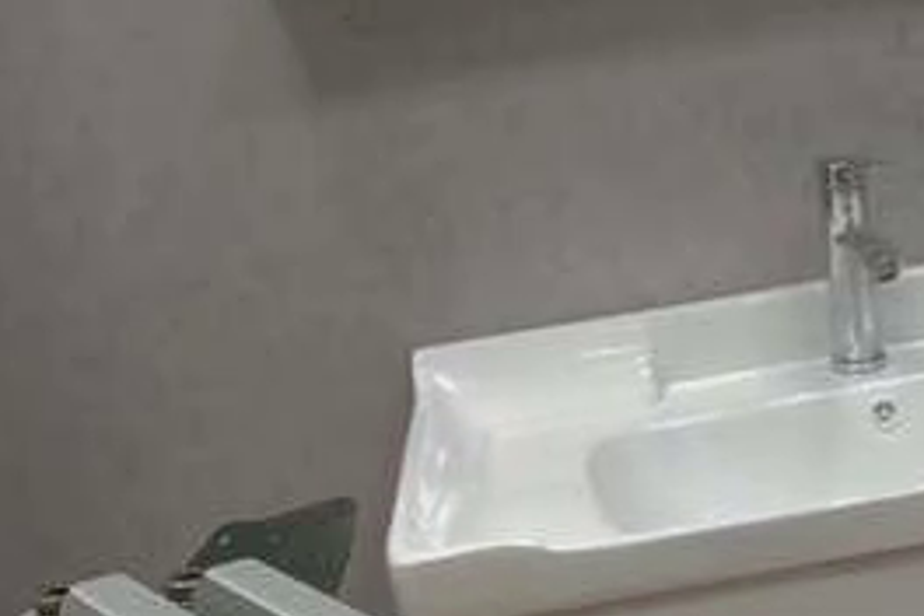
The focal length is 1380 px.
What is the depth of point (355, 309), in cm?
124.7
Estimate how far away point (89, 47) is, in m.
1.200
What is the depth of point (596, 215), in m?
1.260
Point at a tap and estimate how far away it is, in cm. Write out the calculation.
Position in the image: (862, 260)
Edge pixels: (857, 161), (870, 371)
Span in pixels = √((870 − 857)² + (371 − 161)²) = 210 px
Real span ≈ 18.9 cm
Depth = focal length × real span ÷ span in pixels = 1380 × 18.9 ÷ 210 = 124.2 cm
